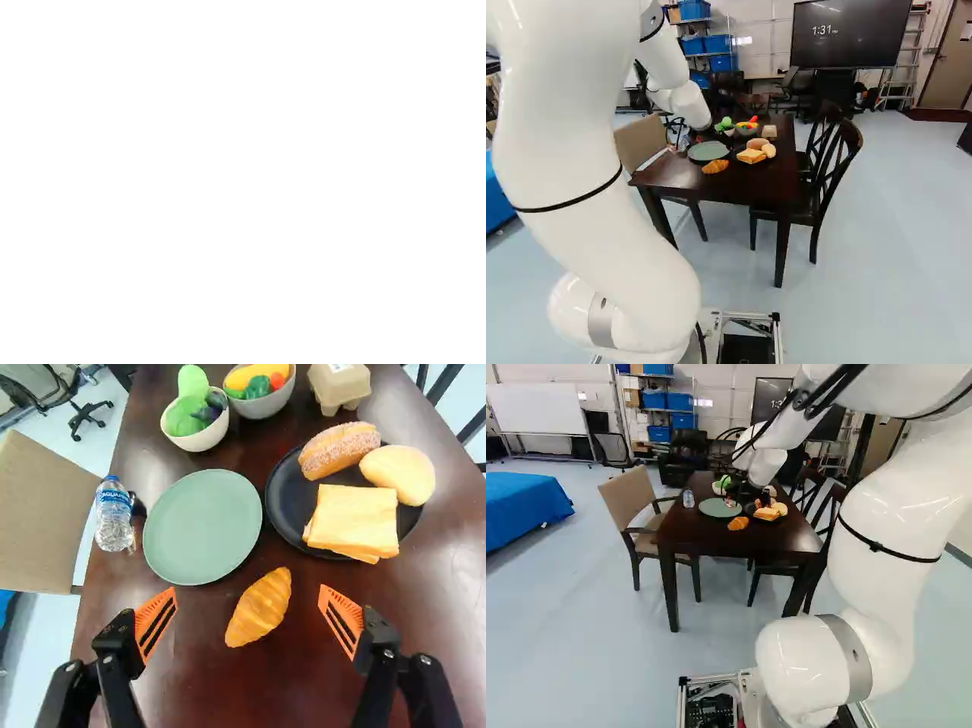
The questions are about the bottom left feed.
Planning a pinch grasp: is the sugared bun at 338,448 narrower than the 4 cm finger gap? no
What's the biggest dimension of the smooth roll at 400,474? Around 10.7 cm long.
What's the camera depth reading for the golden croissant at 259,607? The camera is 25.3 cm from the golden croissant at 259,607.
